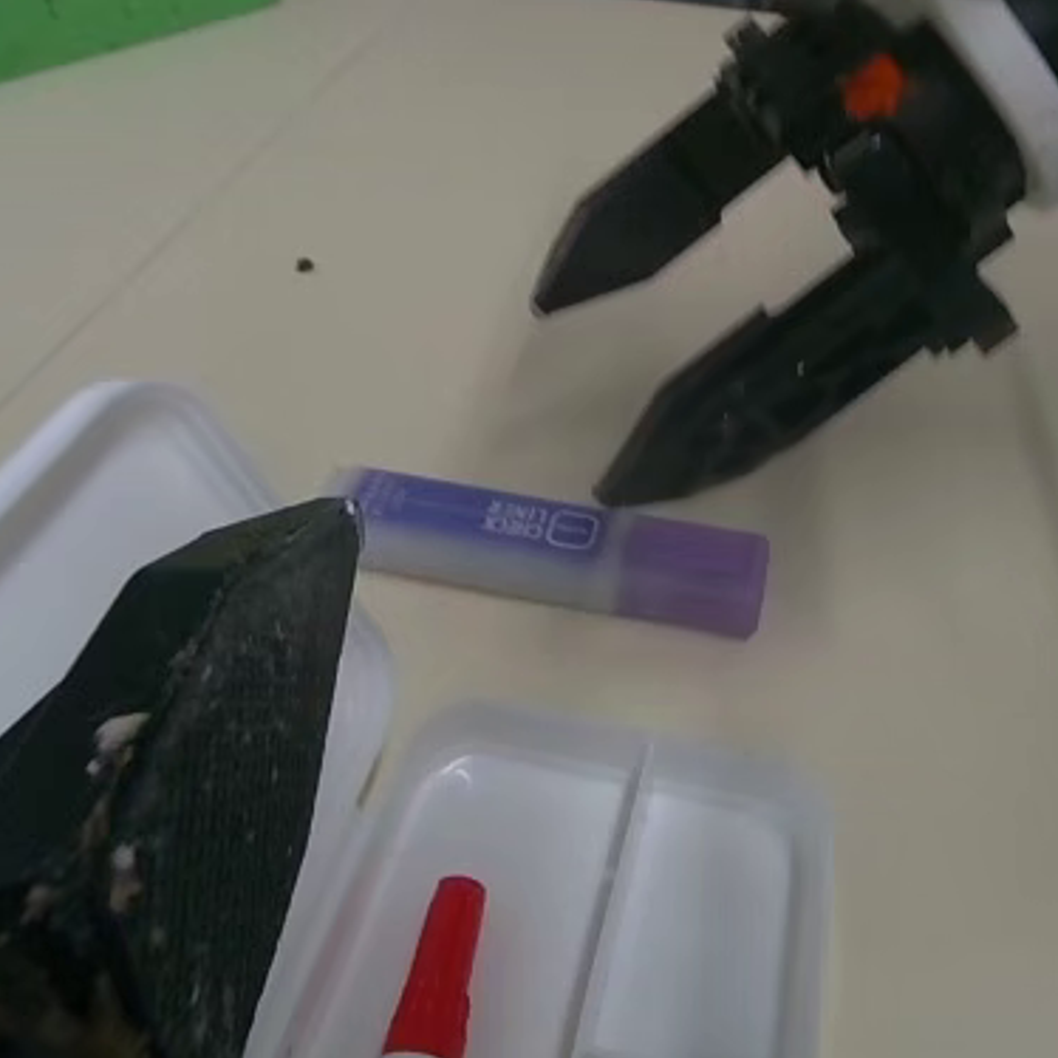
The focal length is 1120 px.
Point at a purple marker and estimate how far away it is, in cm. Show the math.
Position in the image: (637, 567)
Opposite edges: (539, 599), (556, 502)
Apparent size = √((556 − 539)² + (599 − 502)²) = 98 px
True size ≈ 2.4 cm
Depth = focal length × true size ÷ apparent size = 1120 × 2.4 ÷ 98 = 27.4 cm
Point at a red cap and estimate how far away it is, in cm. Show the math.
Position in the image: (431, 1019)
Opposite edges: (423, 1052), (459, 878)
Apparent size = √((459 − 423)² + (1052 − 878)²) = 178 px
True size ≈ 3.0 cm
Depth = focal length × true size ÷ apparent size = 1120 × 3.0 ÷ 178 = 18.9 cm
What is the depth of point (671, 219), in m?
0.273
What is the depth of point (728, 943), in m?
0.206
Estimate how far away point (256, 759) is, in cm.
7.6
